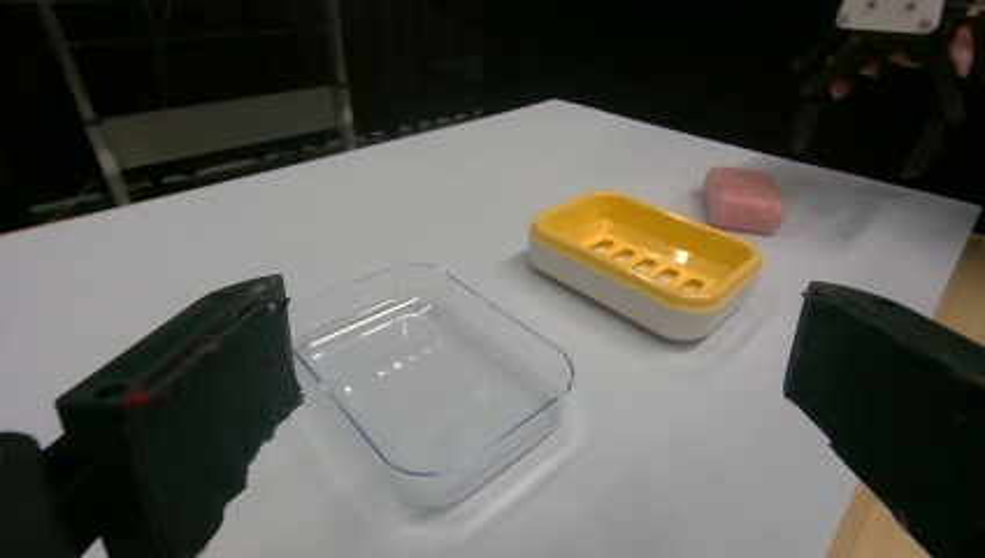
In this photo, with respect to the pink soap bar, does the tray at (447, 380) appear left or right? left
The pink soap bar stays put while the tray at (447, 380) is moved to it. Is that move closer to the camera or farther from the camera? farther
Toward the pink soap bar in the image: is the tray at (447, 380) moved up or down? up
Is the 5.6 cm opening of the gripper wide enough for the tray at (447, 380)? no
